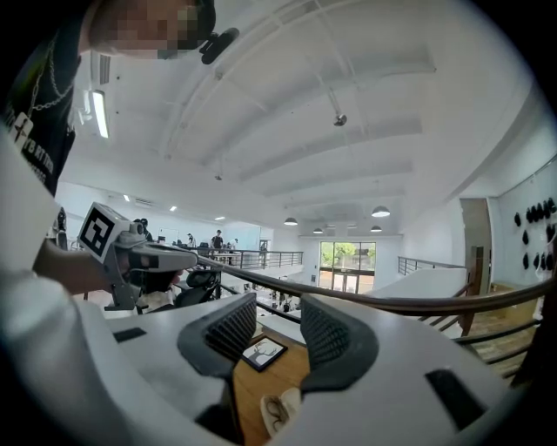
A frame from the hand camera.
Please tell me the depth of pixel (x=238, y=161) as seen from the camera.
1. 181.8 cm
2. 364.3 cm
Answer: 2.
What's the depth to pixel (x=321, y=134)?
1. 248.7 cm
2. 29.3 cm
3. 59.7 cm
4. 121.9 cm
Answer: 1.
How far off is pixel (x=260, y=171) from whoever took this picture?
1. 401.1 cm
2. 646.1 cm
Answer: 1.
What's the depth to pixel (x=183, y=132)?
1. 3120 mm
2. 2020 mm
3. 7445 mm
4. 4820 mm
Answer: 2.
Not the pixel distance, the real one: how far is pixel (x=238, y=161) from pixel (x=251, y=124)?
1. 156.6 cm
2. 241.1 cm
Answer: 1.
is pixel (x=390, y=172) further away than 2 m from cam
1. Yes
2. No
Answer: 1.
